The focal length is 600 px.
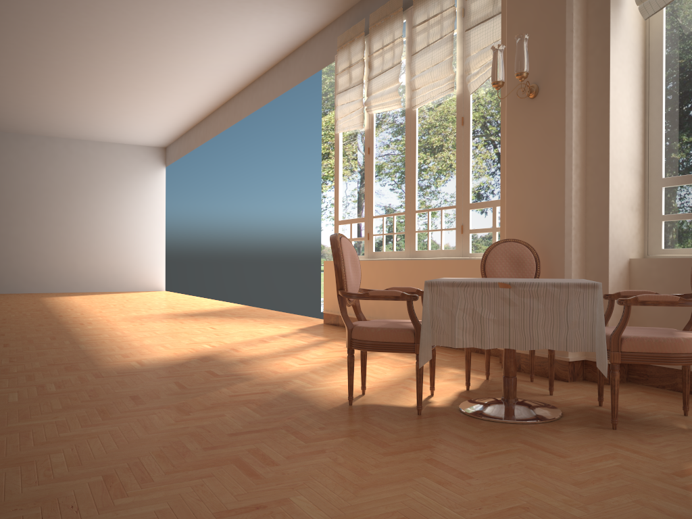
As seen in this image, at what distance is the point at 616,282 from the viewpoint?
381cm

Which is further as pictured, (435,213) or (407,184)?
(407,184)

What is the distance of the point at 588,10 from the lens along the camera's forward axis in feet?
12.8

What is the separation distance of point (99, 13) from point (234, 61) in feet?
7.60

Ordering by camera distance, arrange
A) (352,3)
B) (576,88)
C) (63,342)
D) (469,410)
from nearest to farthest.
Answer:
1. (469,410)
2. (576,88)
3. (63,342)
4. (352,3)

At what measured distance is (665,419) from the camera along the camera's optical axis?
116 inches

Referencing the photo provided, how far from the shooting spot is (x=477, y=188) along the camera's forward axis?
5.37m

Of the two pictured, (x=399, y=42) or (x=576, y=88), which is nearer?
(x=576, y=88)

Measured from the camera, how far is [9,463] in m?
2.25

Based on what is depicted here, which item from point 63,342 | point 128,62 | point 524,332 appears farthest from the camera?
point 128,62

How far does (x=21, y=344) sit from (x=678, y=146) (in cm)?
557

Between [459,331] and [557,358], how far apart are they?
1459mm

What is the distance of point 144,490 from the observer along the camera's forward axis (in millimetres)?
1985

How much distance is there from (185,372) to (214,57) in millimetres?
6653

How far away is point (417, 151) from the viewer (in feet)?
20.2

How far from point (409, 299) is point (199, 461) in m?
1.27

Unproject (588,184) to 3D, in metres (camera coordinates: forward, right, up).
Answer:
(3.91, 1.58, 0.54)

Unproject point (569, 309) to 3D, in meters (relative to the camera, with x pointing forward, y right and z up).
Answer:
(2.65, 0.99, -0.19)

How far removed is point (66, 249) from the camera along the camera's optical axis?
1552cm

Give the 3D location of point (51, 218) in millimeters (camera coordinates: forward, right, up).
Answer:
(15346, -7537, 1234)

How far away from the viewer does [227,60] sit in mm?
9548

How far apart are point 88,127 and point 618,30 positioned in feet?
43.4
